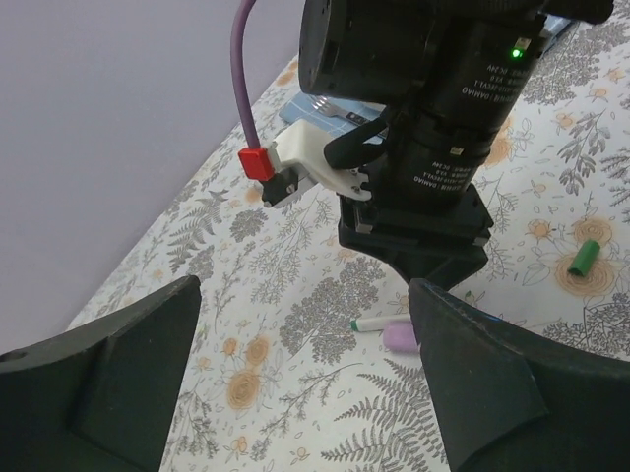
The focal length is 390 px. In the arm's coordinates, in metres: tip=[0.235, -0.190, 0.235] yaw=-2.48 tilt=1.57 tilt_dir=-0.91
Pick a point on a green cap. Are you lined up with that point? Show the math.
Green cap: at (587, 255)
Going straight down, the gripper lands at: (431, 422)
Offset right in the image ≈ 0.148 m
Offset up in the image ≈ 0.107 m
Image right, in the arm's axes = (cos(yaw), sin(yaw)) = (cos(-2.48), sin(-2.48)) = (-0.789, -0.614)
Image up, in the arm's axes = (-sin(yaw), cos(yaw)) = (0.614, -0.789)
Move = offset right × image right + offset up × image up = 0.148 × (-0.789, -0.614) + 0.107 × (0.614, -0.789) = (-0.051, -0.175) m
Goal = tip + move = (0.235, -0.190) + (-0.051, -0.175) = (0.184, -0.365) m
Distance to move = √((-0.051)² + (-0.175)²) = 0.182 m
Lined up (within 0.02 m)? 0.182 ≥ 0.02, so no
